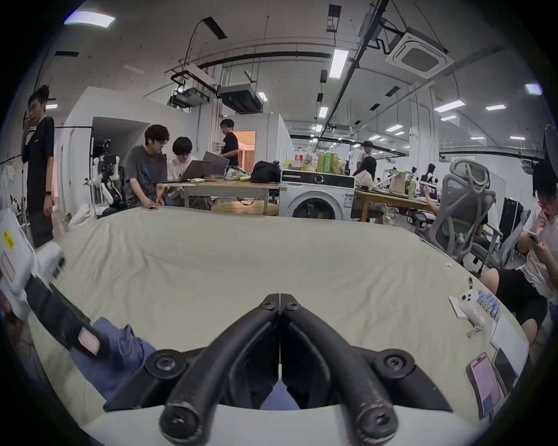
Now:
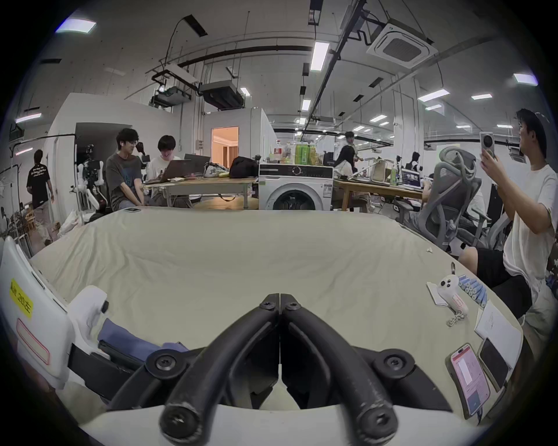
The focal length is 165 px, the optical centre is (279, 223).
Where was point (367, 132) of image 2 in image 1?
[382, 141]
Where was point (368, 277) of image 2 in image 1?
[398, 290]
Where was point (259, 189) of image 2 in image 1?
[281, 195]
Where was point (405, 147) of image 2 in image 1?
[420, 159]
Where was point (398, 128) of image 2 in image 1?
[414, 138]
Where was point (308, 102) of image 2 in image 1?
[325, 109]
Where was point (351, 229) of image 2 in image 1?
[375, 241]
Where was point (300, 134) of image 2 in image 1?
[315, 141]
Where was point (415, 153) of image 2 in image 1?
[431, 165]
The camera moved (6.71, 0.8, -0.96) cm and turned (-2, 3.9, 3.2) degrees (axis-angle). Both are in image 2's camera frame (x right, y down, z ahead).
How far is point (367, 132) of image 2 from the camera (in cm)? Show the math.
In image 1: (382, 141)
Lens distortion: too large to triangulate
Depth by eye ≈ 663.5 cm
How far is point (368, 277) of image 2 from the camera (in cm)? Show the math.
In image 1: (398, 290)
Lens distortion: too large to triangulate
Depth by eye ≈ 36.8 cm
